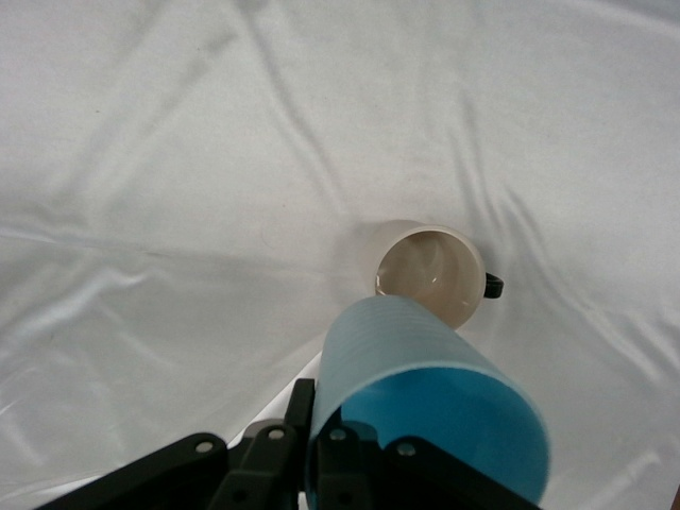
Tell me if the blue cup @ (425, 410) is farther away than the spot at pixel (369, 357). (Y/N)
Y.
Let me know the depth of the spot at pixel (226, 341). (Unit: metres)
About 0.406 metres from the camera.
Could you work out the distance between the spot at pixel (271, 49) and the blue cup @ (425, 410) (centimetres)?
It comes to 32.2 centimetres.
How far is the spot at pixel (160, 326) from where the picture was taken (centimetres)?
39.6 centimetres, roughly.
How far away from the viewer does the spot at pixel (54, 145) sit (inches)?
14.0 inches, roughly.
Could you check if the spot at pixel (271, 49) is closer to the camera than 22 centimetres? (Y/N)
N.
